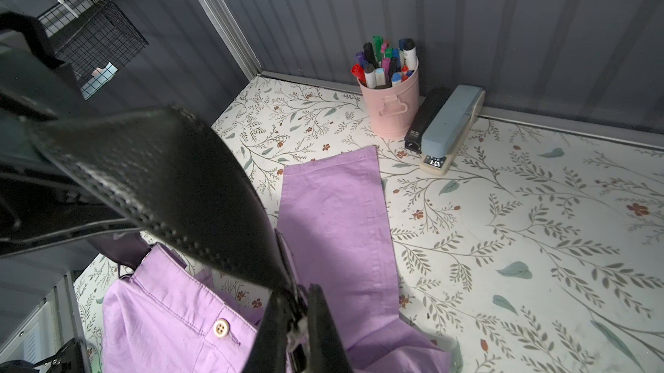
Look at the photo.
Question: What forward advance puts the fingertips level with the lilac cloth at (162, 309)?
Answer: About 0.118 meters.

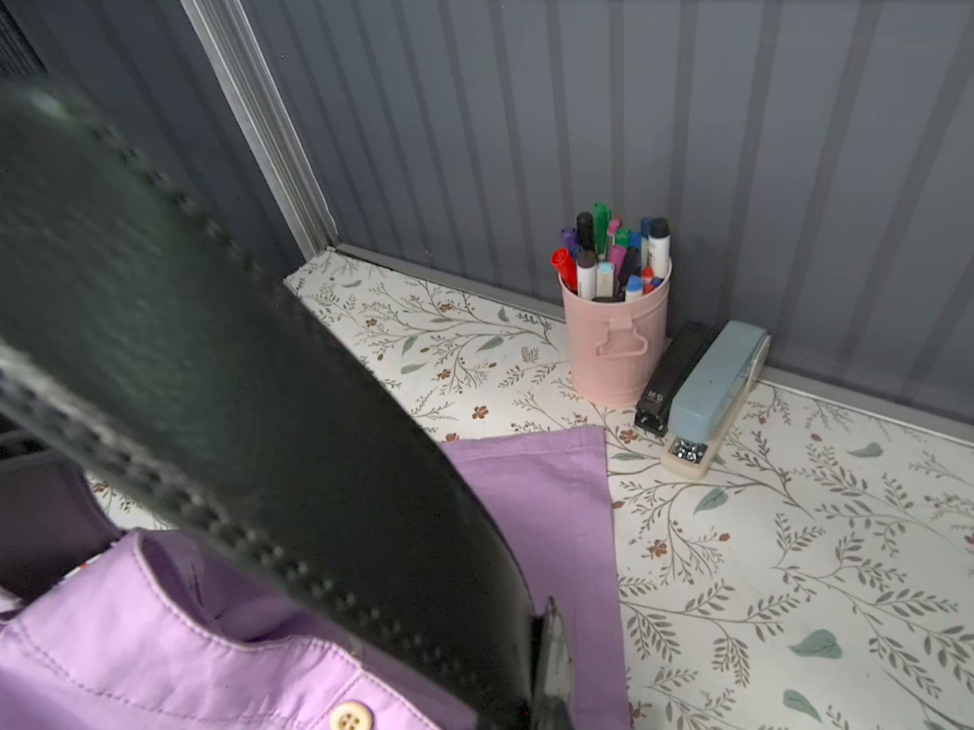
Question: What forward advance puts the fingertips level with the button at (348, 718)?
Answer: About 0.069 meters.

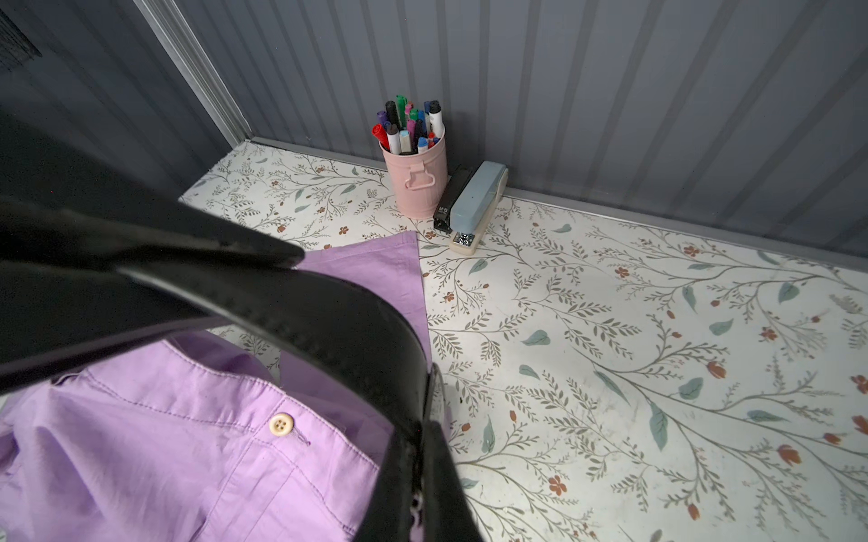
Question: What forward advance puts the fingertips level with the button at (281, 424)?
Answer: About 0.081 meters.

